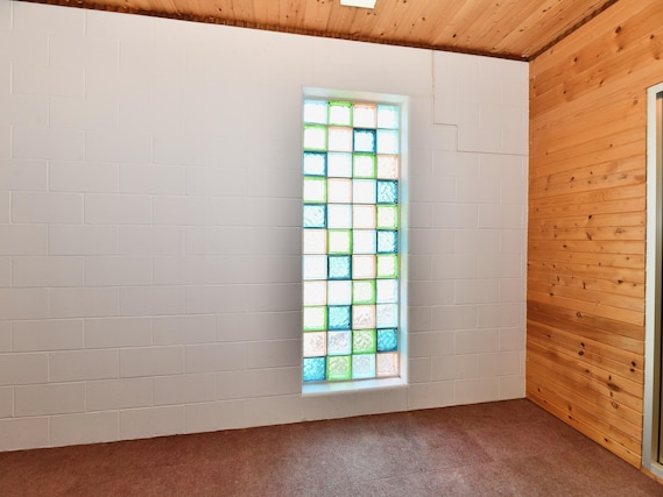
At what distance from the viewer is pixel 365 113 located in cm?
253

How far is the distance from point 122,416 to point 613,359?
299cm

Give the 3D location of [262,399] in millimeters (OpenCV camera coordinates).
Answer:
(-461, 1015, 2283)

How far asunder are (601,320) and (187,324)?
2.59 meters

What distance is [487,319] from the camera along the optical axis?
259 centimetres

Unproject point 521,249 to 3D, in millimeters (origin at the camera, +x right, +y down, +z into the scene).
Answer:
(1480, 9, 2638)

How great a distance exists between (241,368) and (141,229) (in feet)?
3.58

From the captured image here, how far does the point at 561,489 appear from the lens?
1707 mm

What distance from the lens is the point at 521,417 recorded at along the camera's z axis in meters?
2.38

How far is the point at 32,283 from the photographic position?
2029 mm

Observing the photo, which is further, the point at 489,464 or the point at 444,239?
the point at 444,239

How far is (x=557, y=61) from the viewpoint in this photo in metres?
2.37

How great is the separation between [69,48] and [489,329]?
337cm

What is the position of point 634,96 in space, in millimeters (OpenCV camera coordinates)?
(1682, -848, 1874)

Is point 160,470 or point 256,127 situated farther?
point 256,127

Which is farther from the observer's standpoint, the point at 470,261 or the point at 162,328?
the point at 470,261

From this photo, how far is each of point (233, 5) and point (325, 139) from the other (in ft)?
3.16

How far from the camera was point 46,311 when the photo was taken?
80.5 inches

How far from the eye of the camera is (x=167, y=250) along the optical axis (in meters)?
2.17

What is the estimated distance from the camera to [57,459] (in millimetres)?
1942

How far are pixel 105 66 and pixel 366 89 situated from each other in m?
1.65
